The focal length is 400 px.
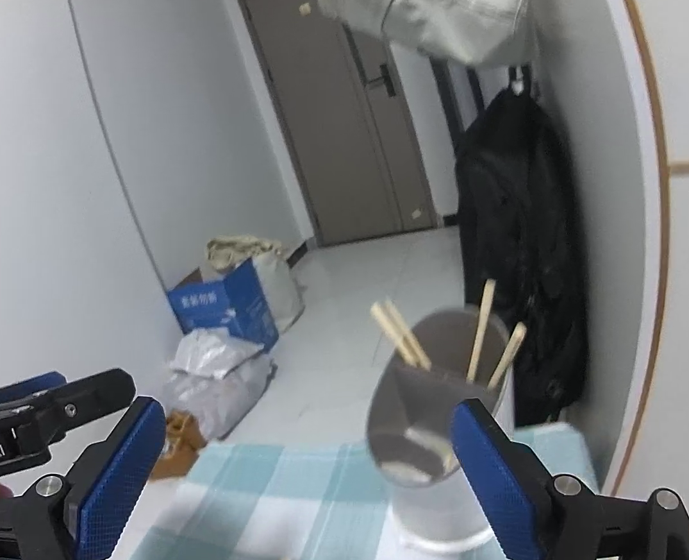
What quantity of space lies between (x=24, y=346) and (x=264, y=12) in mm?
2401

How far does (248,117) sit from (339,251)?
1045 millimetres

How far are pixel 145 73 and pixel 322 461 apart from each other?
173.5 cm

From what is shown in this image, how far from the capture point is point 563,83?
1.117ft

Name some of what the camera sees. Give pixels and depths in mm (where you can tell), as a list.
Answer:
- cup (434,444)
- cloth (235,496): 383 mm

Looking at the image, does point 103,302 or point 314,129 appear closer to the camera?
point 103,302

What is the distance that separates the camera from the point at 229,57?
2.10 m

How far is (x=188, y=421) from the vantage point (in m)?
1.06

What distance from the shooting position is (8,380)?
29.96 inches

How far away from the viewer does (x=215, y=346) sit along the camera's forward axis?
1319 millimetres

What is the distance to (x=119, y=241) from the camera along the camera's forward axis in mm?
1237

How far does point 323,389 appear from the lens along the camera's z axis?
1244 millimetres

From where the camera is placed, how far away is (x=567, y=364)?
0.43 metres

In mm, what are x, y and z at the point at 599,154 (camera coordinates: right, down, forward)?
(237, -116, 297)

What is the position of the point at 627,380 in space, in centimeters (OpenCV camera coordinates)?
(26.5, 8.9, 28.9)

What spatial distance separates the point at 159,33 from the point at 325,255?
5.518 feet

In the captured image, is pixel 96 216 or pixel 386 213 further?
pixel 386 213

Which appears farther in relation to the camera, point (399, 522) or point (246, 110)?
point (246, 110)
